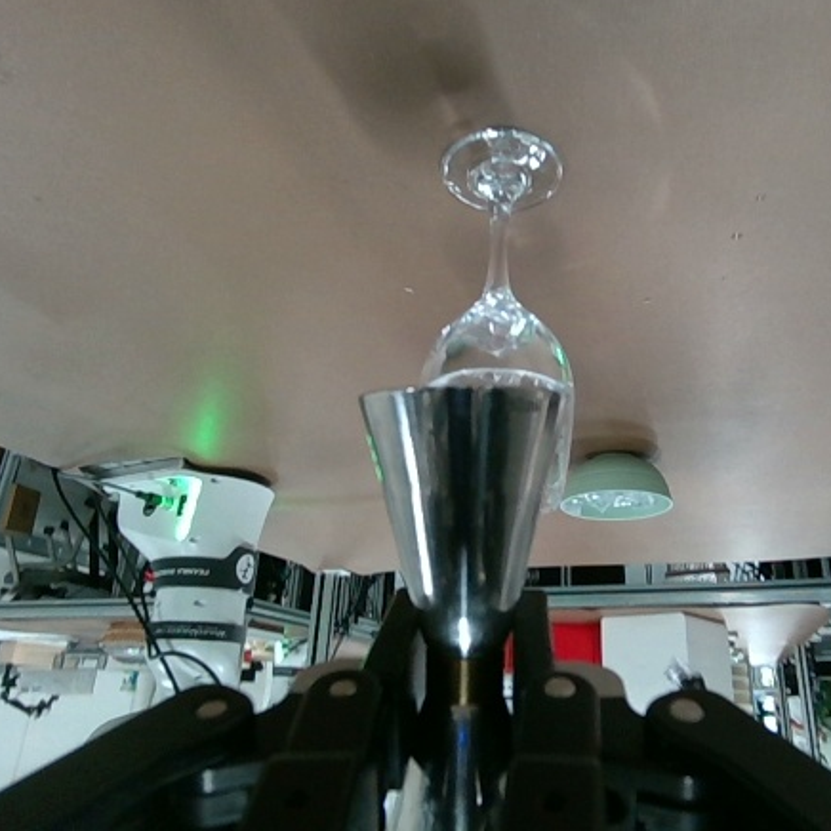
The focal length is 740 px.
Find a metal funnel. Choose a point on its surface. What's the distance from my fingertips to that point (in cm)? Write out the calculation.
Where the fingertips would meet: pixel (468, 661), depth ≈ 16.4 cm
Metal funnel: pixel (464, 454), depth ≈ 12.7 cm
Forward = object depth - fingertip depth = 12.7 - 16.4 = -3.7 cm
Right of the fingertips ≈ 0.2 cm
Down from the fingertips ≈ -5.0 cm
Distance = sqrt(forward^2 + right^2 + down^2) = sqrt((-3.7)^2 + 0.2^2 + (-5.0)^2) = 6.2 cm
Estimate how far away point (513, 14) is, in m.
0.332
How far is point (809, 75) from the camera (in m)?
0.361
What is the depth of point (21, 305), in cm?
57.5
